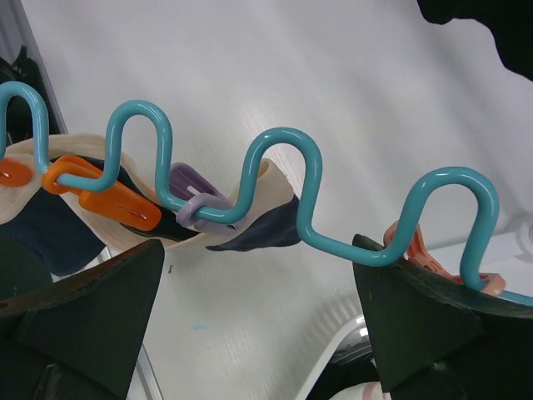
Query: Would a straight-line move of 2 centimeters from the gripper's fingertips be too short to reach the purple clip @ (x=201, y=199)? Format: JSON
Result: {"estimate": true}
Query: Is the orange clip @ (x=119, y=203) more than 10 centimeters from the gripper's fingertips in a straight line? Format: JSON
Result: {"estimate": false}
